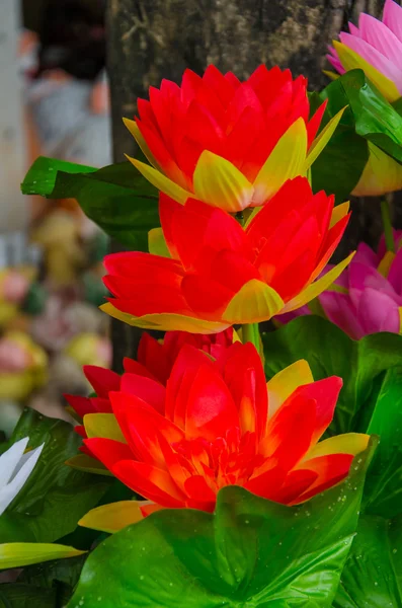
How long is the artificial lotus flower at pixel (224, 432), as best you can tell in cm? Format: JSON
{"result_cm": 15.5}

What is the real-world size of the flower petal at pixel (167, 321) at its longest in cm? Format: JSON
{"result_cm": 7.5}

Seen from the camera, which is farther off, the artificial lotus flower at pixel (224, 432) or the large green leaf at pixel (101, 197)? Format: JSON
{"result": "large green leaf"}

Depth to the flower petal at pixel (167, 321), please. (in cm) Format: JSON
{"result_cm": 71.9}

